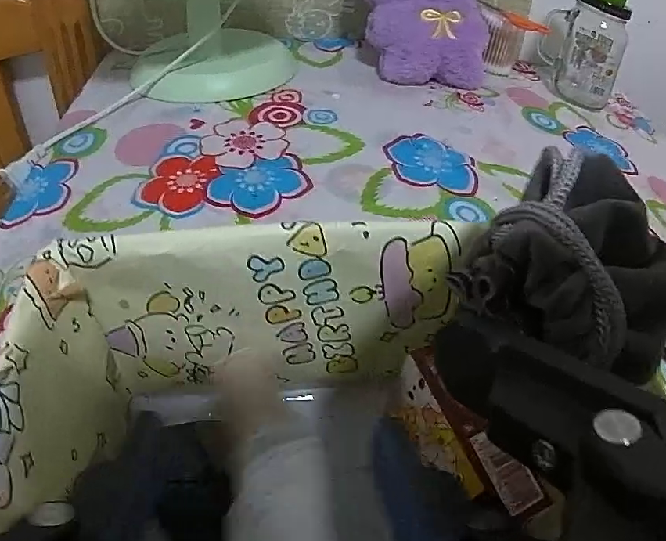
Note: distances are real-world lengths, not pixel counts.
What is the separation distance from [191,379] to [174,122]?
0.899 feet

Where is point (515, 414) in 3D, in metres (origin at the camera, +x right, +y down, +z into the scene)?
(0.029, 0.022, 0.070)

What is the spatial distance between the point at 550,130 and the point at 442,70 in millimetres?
127

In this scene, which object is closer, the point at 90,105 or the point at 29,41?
the point at 90,105

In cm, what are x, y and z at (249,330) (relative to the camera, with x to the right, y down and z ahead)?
(-3.0, 2.1, 16.9)

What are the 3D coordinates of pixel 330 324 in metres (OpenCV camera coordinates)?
(-0.001, 0.020, 0.176)

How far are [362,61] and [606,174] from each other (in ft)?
1.51

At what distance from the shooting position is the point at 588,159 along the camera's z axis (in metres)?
0.11

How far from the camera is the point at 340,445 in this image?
194 mm

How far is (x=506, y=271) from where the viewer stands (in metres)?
0.09

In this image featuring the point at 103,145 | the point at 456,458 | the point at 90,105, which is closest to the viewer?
the point at 456,458

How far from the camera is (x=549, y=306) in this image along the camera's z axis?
85 mm

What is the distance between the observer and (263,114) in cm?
40.1

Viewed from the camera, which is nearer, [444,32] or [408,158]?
[408,158]

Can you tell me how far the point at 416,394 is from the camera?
0.557 feet

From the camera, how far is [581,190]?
10.3 centimetres

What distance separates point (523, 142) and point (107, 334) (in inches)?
15.54

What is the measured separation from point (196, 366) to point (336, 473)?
0.236 ft

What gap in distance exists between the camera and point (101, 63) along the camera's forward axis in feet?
1.59

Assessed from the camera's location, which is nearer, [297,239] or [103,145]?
[297,239]

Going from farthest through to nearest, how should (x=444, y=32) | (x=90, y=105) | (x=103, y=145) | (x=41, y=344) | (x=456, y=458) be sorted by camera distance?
1. (x=444, y=32)
2. (x=90, y=105)
3. (x=103, y=145)
4. (x=456, y=458)
5. (x=41, y=344)

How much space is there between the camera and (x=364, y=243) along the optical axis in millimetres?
156

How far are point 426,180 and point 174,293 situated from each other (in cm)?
24.3
